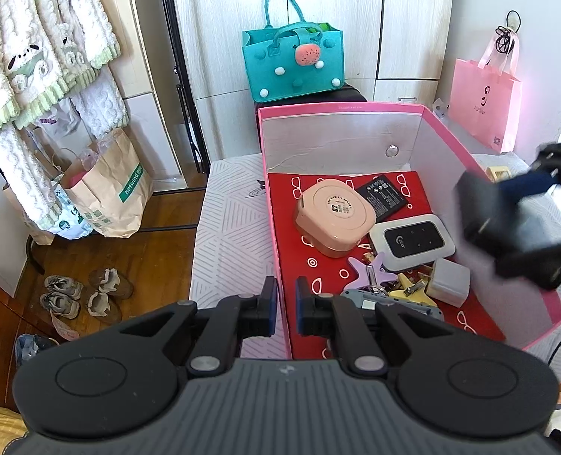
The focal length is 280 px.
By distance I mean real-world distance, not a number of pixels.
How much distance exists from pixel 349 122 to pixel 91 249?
132.3 cm

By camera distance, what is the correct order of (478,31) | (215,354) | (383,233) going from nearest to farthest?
1. (215,354)
2. (383,233)
3. (478,31)

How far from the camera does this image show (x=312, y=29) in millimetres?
663

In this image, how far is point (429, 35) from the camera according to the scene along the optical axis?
82.6 cm

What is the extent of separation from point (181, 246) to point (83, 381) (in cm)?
115.1

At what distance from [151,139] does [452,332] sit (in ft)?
4.160

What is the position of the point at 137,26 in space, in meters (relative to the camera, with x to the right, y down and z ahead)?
(-0.522, -0.719, 0.710)

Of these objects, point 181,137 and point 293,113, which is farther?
point 181,137

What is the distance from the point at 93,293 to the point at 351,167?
1.064m

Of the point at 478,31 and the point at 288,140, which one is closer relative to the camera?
the point at 288,140

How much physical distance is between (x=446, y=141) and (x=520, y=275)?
0.207m

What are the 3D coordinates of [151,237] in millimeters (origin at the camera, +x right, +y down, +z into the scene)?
(-582, 50, 1169)

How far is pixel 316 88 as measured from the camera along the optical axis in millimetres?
790

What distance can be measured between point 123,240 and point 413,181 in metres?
1.236

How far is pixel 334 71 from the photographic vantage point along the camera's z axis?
754mm

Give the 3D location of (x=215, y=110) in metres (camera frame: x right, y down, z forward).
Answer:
(-0.243, -0.435, 0.953)

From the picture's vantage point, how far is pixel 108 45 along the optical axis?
0.619 m

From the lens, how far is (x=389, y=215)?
0.304 metres

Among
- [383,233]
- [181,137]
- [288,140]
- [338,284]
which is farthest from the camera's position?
[181,137]

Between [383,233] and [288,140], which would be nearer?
[383,233]

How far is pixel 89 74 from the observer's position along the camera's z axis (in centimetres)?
63.3

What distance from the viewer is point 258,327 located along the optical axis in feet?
0.320

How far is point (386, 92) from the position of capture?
40.47 inches
